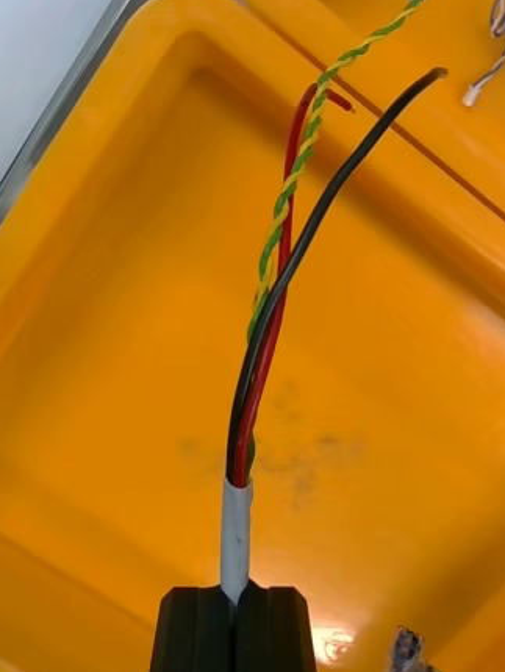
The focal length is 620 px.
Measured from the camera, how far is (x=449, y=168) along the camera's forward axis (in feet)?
0.73

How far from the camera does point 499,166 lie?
224mm

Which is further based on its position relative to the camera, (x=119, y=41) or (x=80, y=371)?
(x=80, y=371)

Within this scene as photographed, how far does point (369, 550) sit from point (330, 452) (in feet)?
0.22

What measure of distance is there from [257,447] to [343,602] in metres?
0.11

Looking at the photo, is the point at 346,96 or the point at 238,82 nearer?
the point at 346,96

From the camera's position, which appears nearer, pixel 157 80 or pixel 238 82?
pixel 157 80

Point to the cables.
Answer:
[291,258]

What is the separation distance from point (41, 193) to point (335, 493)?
216mm

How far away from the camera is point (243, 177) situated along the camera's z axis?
11.23 inches

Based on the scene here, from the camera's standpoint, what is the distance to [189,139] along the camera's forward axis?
0.28 m

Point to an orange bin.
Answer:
(391, 416)

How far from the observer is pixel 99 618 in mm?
348

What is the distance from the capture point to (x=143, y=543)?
0.34m

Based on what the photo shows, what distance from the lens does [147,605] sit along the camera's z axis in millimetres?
358

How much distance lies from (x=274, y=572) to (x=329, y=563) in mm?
31

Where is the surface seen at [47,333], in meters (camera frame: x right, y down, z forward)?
(-0.103, -0.001, 0.308)

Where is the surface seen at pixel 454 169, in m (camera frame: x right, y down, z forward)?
(0.073, -0.061, 0.224)

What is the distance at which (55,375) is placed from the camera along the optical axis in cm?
31.5
